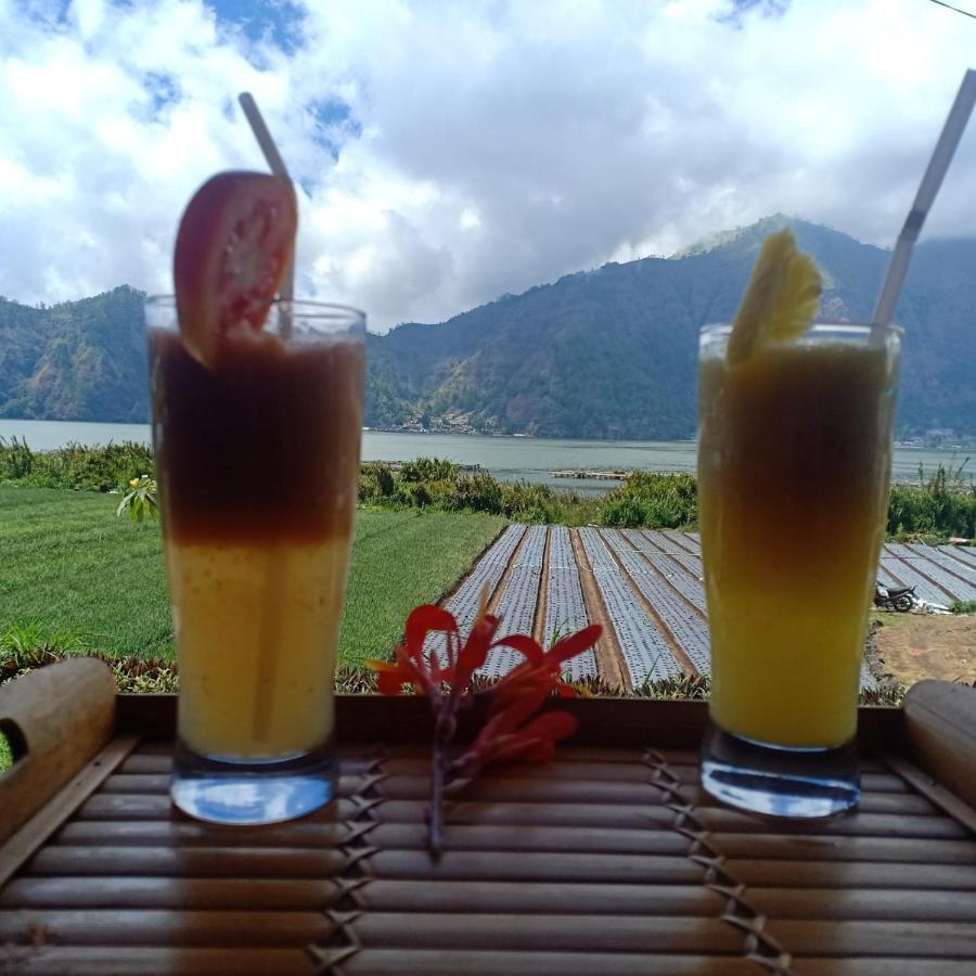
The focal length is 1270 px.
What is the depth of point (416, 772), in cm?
39.6
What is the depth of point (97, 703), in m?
0.406
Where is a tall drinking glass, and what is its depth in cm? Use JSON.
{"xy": [259, 553], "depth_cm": 37.1}
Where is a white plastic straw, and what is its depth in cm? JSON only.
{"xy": [275, 552], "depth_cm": 37.2}
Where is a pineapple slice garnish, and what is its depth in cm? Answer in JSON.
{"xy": [775, 297], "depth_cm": 36.9}
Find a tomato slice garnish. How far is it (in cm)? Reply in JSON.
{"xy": [231, 257], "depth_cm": 34.5}
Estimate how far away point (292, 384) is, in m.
0.366
